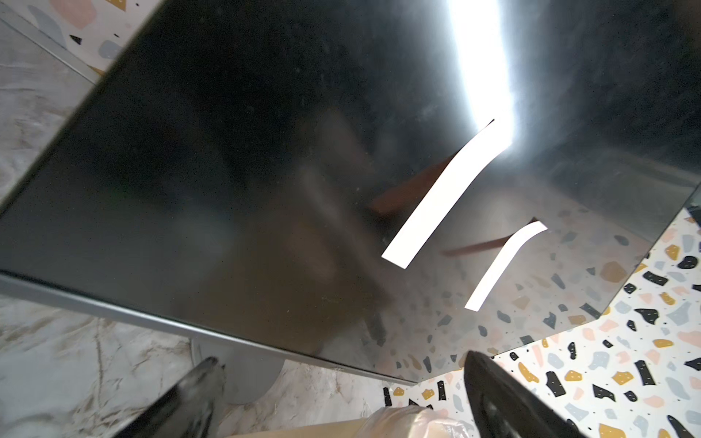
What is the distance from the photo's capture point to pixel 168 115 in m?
0.082

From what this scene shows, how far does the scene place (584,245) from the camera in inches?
8.35

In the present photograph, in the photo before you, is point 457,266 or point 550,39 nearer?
point 550,39

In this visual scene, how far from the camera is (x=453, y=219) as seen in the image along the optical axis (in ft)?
0.492

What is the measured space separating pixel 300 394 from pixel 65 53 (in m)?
0.626

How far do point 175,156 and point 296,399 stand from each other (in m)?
0.519

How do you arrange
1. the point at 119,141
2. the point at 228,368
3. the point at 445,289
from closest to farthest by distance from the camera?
1. the point at 119,141
2. the point at 445,289
3. the point at 228,368

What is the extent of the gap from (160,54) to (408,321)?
0.259 meters

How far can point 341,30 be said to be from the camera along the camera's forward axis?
0.077m

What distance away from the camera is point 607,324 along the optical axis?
64.0 cm

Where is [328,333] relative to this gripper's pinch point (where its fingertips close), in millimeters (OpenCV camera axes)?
(-18, 46, 141)

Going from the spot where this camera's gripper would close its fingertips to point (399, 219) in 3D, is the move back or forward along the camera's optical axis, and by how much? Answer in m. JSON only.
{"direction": "forward", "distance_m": 0.045}

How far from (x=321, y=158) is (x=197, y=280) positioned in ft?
0.336

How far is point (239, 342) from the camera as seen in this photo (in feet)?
0.681

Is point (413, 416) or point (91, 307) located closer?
point (91, 307)

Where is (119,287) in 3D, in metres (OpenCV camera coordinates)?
(-0.124, 0.030, 0.133)

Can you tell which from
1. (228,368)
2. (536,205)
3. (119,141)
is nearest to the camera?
(119,141)

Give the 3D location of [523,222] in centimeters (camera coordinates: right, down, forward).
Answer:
(12.1, -0.3, 16.7)

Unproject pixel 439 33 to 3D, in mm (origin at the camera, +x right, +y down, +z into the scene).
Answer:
(31, -62, 83)

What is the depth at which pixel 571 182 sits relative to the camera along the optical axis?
0.149 metres

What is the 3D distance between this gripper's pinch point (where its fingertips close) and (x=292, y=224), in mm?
67

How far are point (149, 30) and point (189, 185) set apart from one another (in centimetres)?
4.9

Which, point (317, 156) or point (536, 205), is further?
point (536, 205)

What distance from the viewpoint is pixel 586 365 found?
2.070 feet

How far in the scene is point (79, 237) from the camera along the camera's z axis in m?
0.106

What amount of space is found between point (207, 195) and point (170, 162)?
17 mm

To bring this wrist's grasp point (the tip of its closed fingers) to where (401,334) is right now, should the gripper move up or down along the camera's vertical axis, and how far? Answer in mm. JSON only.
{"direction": "down", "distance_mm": 63}
